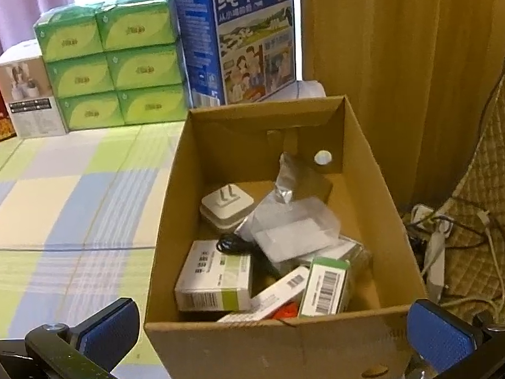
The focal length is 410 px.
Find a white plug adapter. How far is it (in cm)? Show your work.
Location: (226, 208)
Endpoints: (209, 223), (241, 189)
Apparent size = sqrt((241 - 209)^2 + (223 - 189)^2) = 47 px
Real size: about 6.2 cm
Depth = focal length * real size / apparent size = 410 * 6.2 / 47 = 54.1 cm
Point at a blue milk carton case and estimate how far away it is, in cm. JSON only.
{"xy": [237, 32], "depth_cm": 66.3}
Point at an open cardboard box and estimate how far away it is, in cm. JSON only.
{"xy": [275, 345], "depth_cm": 29.5}
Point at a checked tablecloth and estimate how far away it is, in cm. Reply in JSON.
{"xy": [27, 218], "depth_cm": 57.6}
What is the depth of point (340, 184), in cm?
59.0
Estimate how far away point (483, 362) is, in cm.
7.2
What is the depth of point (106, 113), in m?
0.740
